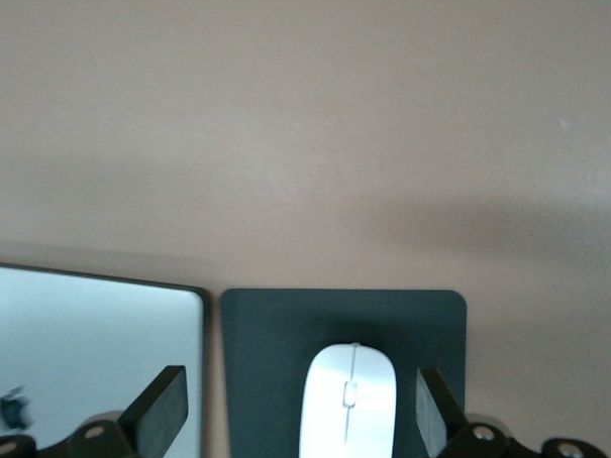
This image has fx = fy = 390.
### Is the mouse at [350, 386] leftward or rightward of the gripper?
right

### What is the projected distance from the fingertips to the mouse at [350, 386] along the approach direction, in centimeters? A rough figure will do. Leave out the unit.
7

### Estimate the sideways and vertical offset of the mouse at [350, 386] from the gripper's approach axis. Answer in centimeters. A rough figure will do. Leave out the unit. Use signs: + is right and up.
[3, -4]

